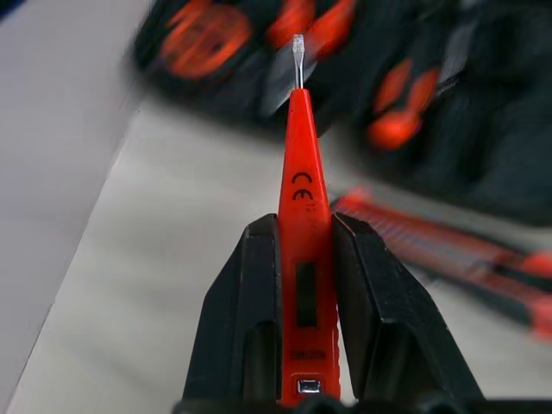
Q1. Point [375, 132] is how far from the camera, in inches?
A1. 7.0 inches

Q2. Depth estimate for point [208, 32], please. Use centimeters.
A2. 19.9 centimeters

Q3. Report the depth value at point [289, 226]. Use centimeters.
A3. 9.2 centimeters

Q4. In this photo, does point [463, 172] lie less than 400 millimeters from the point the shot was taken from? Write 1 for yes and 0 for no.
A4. 1

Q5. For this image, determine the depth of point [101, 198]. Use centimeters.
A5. 20.2 centimeters

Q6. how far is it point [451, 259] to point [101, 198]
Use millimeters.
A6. 192 millimeters

